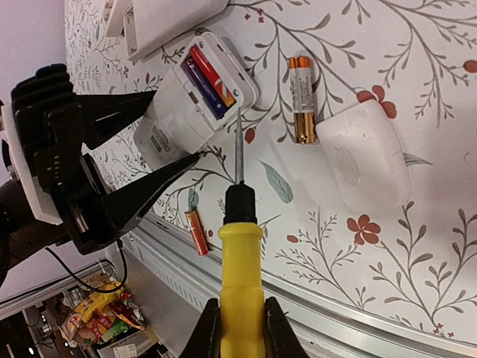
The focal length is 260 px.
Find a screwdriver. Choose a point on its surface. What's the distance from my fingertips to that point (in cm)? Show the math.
Where the fingertips would meet: at (243, 308), depth ≈ 9.3 cm
Screwdriver: at (242, 296), depth ≈ 8.2 cm
Ahead = object depth - fingertip depth = 8.2 - 9.3 = -1.1 cm
Right of the fingertips ≈ 0.0 cm
Down from the fingertips ≈ -1.1 cm
Straight-line distance = √(ahead² + right² + down²) = √((-1.1)² + 0.0² + (-1.1)²) = 1.6 cm
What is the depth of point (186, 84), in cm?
15.1
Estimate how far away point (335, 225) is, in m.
0.131
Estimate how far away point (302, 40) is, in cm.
11.1
